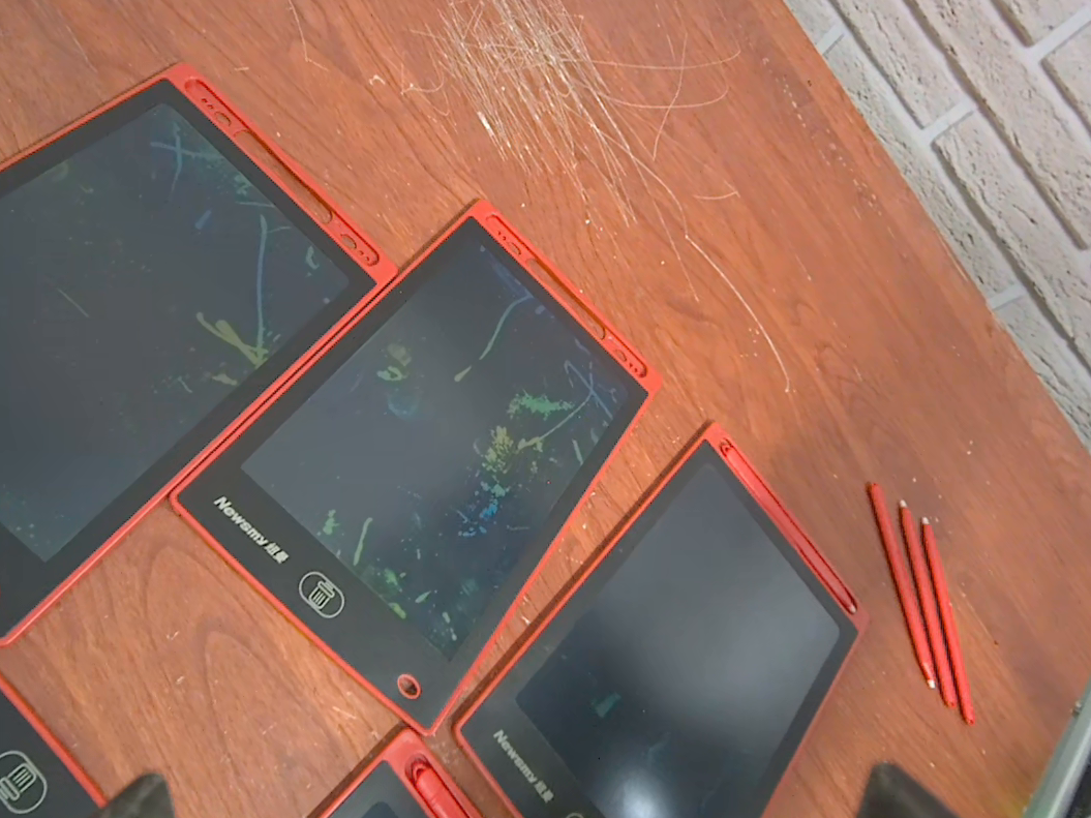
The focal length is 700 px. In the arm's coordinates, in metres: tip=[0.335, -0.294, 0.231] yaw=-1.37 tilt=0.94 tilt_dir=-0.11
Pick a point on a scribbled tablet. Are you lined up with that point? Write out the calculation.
Scribbled tablet: at (51, 336)
Going straight down, the gripper lands at: (319, 740)
Gap right in the picture ≈ -0.124 m
Gap up in the picture ≈ 0.142 m
Picture right, in the arm's axes = (cos(yaw), sin(yaw)) = (cos(-1.37), sin(-1.37)) = (0.199, -0.980)
Picture up, in the arm's axes = (-sin(yaw), cos(yaw)) = (0.980, 0.199)
Move = gap right · picture right + gap up · picture up = -0.124 · (0.199, -0.980) + 0.142 · (0.980, 0.199) = (0.114, 0.150) m
Target = tip + move = (0.335, -0.294) + (0.114, 0.150) = (0.449, -0.144) m
Length of the move = √(0.114² + 0.150²) = 0.188 m
Lined up (within 0.02 m)? 0.188 ≥ 0.02, so no
